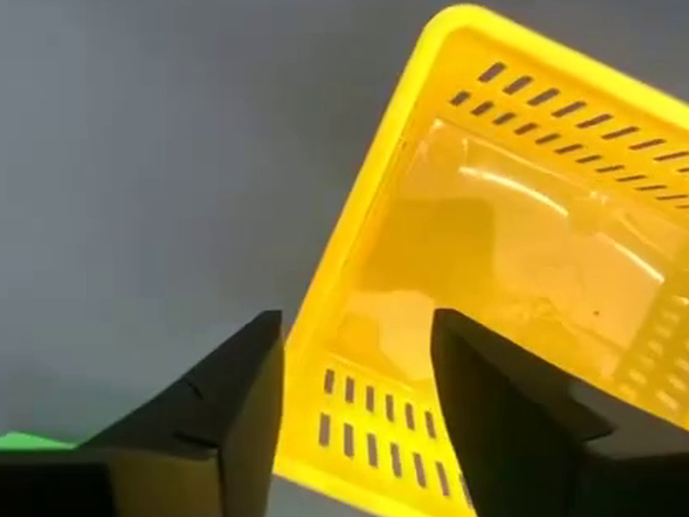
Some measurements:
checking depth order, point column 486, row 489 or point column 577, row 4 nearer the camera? point column 486, row 489
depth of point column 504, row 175 17.2 centimeters
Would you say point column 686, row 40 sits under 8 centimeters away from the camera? no
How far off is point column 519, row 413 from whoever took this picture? 7.4 centimeters
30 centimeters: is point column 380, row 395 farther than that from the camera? no
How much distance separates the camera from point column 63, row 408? 18.7 centimeters
